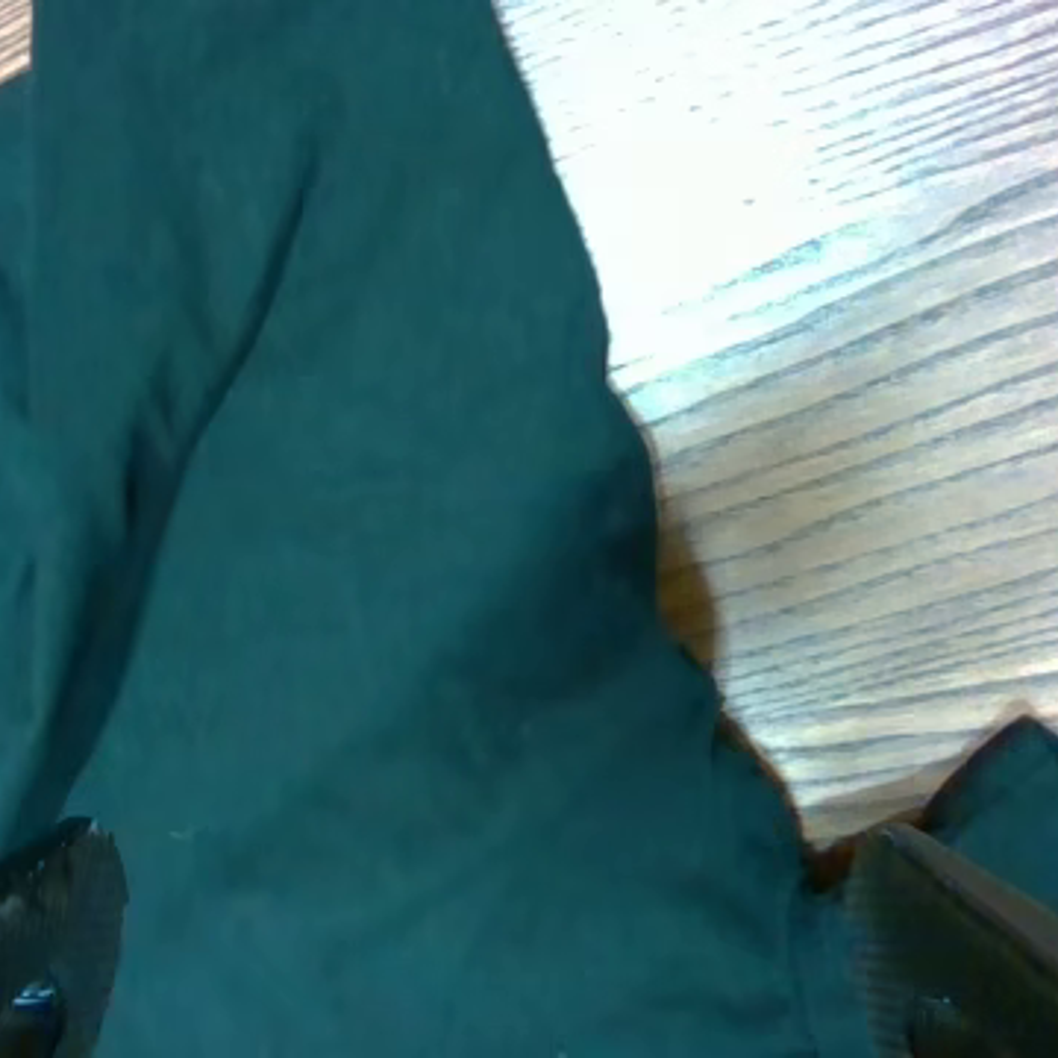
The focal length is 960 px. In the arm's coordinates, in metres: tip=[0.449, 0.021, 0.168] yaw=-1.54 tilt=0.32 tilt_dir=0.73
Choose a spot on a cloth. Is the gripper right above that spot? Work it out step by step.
Cloth: pixel (174, 539)
Going straight down, the gripper lands at: (616, 539)
Offset right in the picture ≈ -0.134 m
Offset up in the picture ≈ -0.006 m
Picture right, in the arm's axes = (cos(yaw), sin(yaw)) = (cos(-1.54), sin(-1.54)) = (0.031, -1.000)
Picture up, in the arm's axes = (-sin(yaw), cos(yaw)) = (1.000, 0.031)
Move = offset right × picture right + offset up × picture up = -0.134 × (0.031, -1.000) + (-0.006) × (1.000, 0.031) = (-0.010, 0.134) m
Goal = tip + move = (0.449, 0.021) + (-0.010, 0.134) = (0.439, 0.155) m
Length of the move = √((-0.010)² + 0.134²) = 0.134 m
Lined up (within 0.02 m)? 0.134 ≥ 0.02, so no
